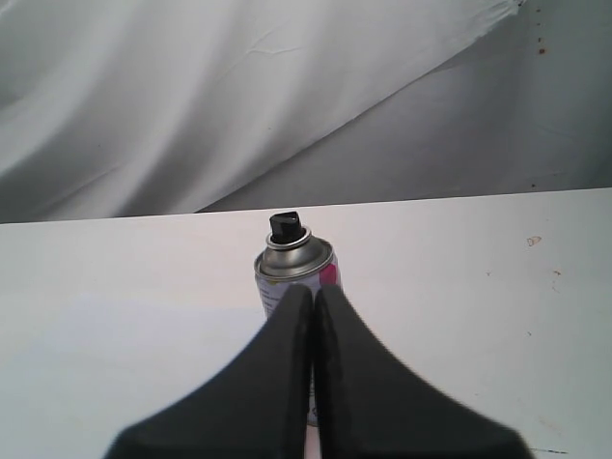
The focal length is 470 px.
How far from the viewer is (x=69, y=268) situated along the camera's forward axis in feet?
2.36

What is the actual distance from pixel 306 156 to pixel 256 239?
1.200 feet

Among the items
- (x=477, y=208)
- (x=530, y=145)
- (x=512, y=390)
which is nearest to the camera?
(x=512, y=390)

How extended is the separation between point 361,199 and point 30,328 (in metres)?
0.66

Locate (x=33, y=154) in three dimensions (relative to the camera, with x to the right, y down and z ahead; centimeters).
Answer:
(-63.2, -17.5, 110.6)

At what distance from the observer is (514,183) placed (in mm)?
955

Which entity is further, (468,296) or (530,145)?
(530,145)

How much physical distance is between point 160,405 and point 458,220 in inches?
16.19

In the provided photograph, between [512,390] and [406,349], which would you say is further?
[406,349]

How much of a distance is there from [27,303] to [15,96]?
641 millimetres

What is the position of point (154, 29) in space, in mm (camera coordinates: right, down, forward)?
(-292, -386, 912)

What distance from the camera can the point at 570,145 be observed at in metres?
0.90

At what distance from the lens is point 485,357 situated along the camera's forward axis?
1.313ft

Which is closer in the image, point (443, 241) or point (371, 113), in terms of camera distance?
point (443, 241)

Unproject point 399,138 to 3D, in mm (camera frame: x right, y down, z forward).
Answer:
(186, -182, 946)

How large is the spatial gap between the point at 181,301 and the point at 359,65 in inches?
22.26

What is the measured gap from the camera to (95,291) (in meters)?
0.64

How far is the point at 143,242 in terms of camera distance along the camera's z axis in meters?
0.76

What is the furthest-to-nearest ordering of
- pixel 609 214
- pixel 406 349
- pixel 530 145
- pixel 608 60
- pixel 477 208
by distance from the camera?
pixel 530 145, pixel 608 60, pixel 477 208, pixel 609 214, pixel 406 349

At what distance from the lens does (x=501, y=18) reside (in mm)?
799

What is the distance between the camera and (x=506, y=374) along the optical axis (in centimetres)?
38.0

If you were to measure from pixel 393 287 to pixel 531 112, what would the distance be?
563 mm

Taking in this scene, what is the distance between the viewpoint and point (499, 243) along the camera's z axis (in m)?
0.55
